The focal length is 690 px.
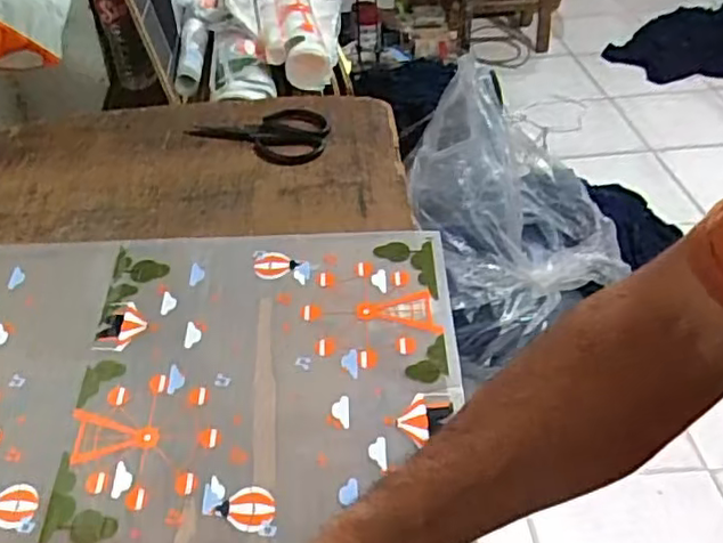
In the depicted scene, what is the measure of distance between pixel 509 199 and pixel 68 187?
4.039 ft

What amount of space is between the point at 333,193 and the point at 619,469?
1.696 ft

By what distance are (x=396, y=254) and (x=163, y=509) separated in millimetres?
362

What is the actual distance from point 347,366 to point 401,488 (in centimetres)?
26.6

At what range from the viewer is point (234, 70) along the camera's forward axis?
42.95 inches

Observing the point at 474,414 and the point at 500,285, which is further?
the point at 500,285

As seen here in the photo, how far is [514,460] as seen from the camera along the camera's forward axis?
0.41 m

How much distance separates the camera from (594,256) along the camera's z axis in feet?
5.52

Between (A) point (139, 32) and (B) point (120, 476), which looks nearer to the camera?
(B) point (120, 476)

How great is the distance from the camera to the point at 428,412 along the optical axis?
0.66m

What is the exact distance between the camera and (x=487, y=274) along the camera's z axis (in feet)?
5.24

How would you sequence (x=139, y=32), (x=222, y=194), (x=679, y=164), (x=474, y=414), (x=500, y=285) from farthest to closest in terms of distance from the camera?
(x=679, y=164) → (x=500, y=285) → (x=139, y=32) → (x=222, y=194) → (x=474, y=414)

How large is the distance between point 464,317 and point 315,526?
1028 millimetres

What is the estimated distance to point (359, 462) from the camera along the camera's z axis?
2.061ft

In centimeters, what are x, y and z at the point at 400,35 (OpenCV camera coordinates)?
(15.3, -93.6, 274.8)

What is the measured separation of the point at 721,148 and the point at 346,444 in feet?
7.78

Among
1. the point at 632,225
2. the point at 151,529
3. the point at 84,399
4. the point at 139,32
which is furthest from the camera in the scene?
the point at 632,225

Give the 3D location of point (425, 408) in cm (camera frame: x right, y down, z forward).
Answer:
(5.8, 12.7, 66.0)

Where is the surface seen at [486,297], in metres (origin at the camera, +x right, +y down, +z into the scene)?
(0.275, 0.056, 1.588)

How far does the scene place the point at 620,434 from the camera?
0.41 meters

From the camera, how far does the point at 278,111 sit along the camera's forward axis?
94.5 cm

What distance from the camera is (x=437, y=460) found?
42.6cm
